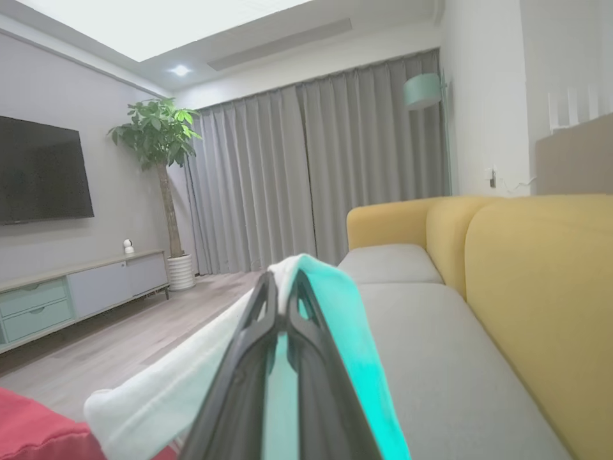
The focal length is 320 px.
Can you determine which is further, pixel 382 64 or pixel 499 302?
pixel 382 64

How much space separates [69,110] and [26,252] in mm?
1294

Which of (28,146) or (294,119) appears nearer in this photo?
(28,146)

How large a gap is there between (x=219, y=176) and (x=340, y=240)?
1718mm

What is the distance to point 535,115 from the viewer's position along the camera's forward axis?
1.40 meters

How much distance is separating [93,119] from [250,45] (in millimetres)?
1733

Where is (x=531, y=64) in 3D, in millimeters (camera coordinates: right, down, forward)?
(923, -680, 1388)

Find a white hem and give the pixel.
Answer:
(165,389)

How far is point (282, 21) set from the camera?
3011mm

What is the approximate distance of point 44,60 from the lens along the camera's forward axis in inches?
94.60

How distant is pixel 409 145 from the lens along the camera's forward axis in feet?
11.38

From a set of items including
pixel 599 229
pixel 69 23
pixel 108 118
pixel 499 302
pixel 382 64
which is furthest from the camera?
pixel 382 64

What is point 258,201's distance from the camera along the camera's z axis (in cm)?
387.6

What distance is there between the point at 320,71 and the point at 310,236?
5.934 feet

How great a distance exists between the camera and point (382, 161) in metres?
3.55

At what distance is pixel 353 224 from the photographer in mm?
2799

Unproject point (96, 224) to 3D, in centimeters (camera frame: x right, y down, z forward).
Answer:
(-188.9, -5.5, 268.5)

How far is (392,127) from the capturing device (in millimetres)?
3491
